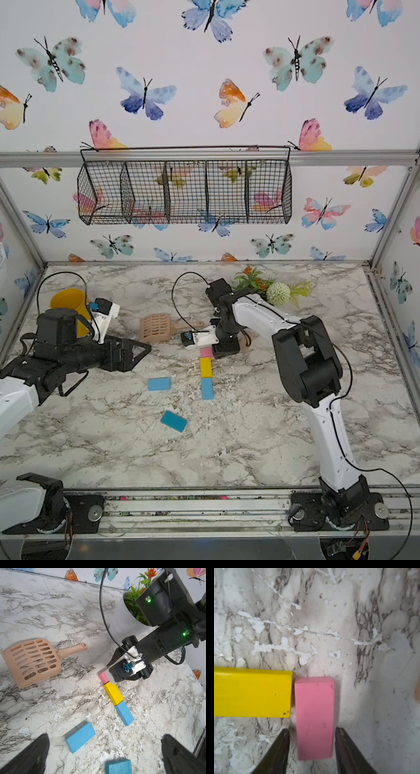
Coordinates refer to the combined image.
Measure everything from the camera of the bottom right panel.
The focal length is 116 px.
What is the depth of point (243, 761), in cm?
10.4
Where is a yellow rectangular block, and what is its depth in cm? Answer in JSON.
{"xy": [243, 691], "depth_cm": 7.6}
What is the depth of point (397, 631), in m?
0.095
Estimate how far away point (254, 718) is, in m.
0.097
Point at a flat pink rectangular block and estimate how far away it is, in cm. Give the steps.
Position in the image: (315, 710)
Edges: (296, 719), (334, 718)
Span in the image = √((334 − 296)² + (719 − 718)²) = 38 px
Actual span ≈ 2.8 cm
Distance from the camera = focal length × actual span / span in the image = 116 × 2.8 / 38 = 8.5 cm
